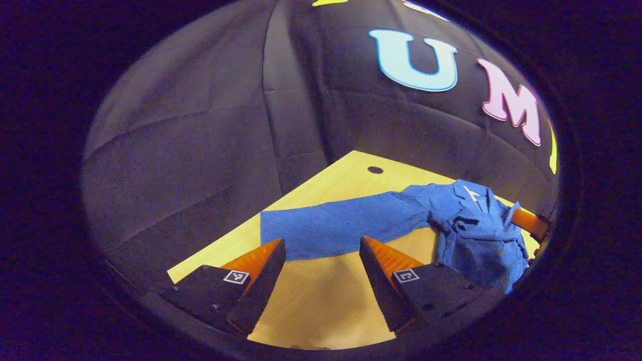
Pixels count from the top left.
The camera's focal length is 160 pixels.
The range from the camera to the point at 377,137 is 56 centimeters.
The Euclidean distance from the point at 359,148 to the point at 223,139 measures 54 centimeters.
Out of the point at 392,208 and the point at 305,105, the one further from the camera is the point at 305,105.
